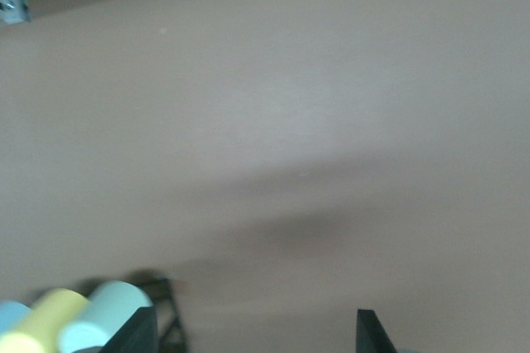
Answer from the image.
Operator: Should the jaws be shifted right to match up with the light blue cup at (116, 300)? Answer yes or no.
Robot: no
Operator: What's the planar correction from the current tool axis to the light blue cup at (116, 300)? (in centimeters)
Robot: left by 19.4 / down by 10.3
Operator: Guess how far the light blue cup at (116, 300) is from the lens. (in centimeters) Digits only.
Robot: 41.9
